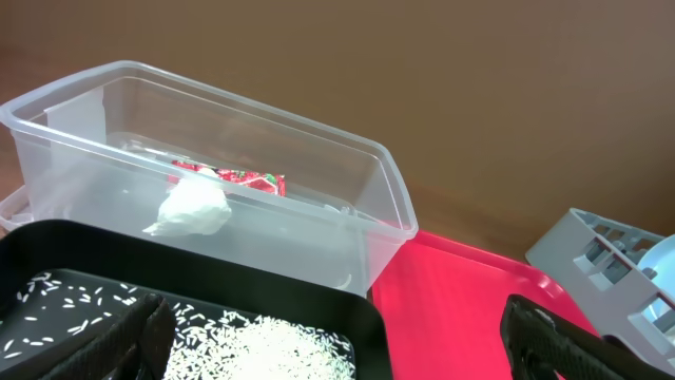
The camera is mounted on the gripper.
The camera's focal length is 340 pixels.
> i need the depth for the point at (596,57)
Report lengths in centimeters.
approx. 55.0 centimeters
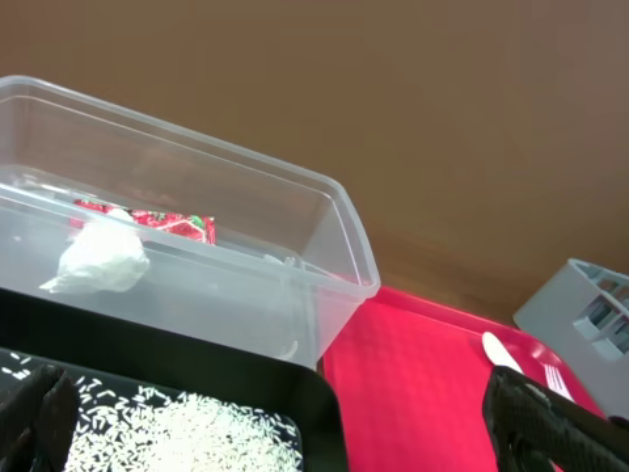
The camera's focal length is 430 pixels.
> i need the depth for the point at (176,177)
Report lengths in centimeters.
approx. 40.4 centimeters
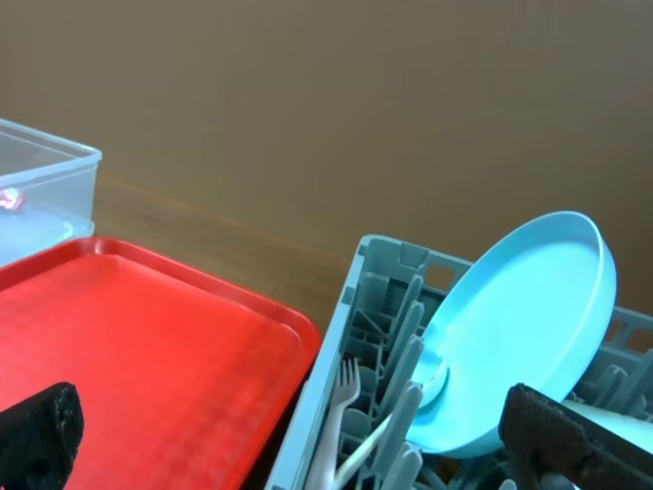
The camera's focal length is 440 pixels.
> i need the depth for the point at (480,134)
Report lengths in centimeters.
approx. 55.4 centimeters
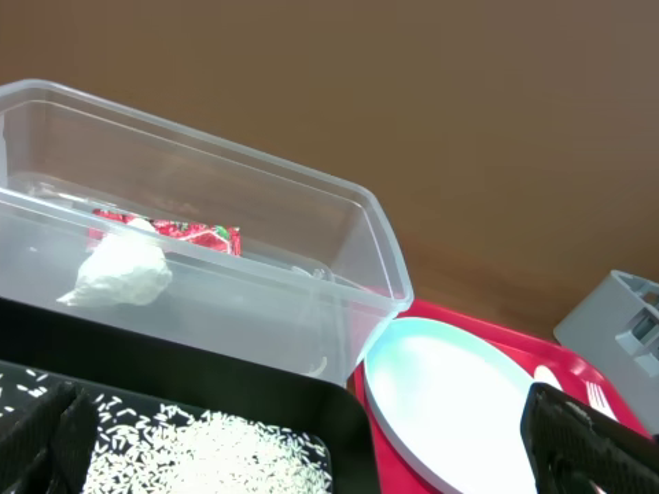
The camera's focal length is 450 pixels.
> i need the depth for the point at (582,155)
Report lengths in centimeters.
approx. 61.9 centimeters
